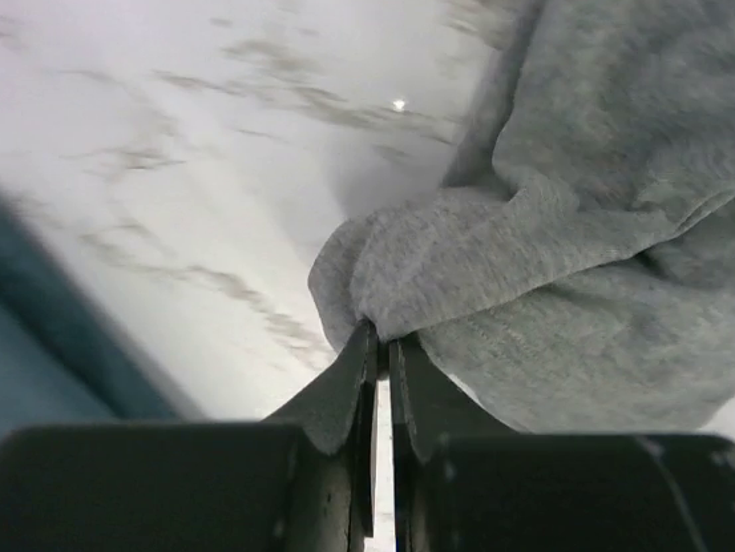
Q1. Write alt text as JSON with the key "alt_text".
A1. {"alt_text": "Black gripper jaws at a bunched grey cloth above a white marble-patterned surface"}

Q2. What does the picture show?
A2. A close-up view of a black gripper with its tips at a fold of grey cloth, over a white surface with marble-like veins and a blurry blue-teal area on the left.

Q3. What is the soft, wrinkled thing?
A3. A piece of grey fabric

Q4. Pixel [394, 353] vs pixel [419, 27]: is the first one farther from the camera? Format: JSON
A4. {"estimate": false}

